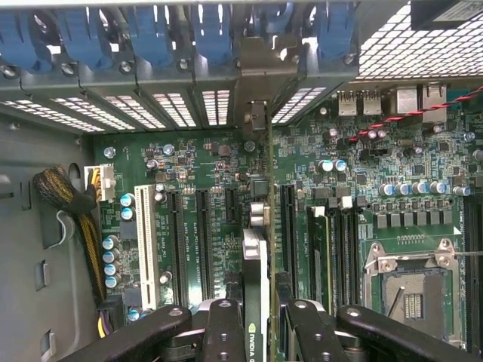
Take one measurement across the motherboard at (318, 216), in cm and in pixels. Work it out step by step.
True span ≈ 28.1 cm
Edge pixels: (104, 201), (474, 227)
Apparent span = √((474 − 104)² + (227 − 201)²) = 371 px
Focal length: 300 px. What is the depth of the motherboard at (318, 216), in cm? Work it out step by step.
Distance from the camera = focal length × true span ÷ apparent span = 300 × 28.1 ÷ 371 = 22.7 cm
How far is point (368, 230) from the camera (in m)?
0.23
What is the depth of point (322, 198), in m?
0.22
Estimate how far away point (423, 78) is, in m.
0.19
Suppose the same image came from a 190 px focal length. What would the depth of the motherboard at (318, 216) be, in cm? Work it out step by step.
Distance from the camera = focal length × true span ÷ apparent span = 190 × 28.1 ÷ 371 = 14.4 cm
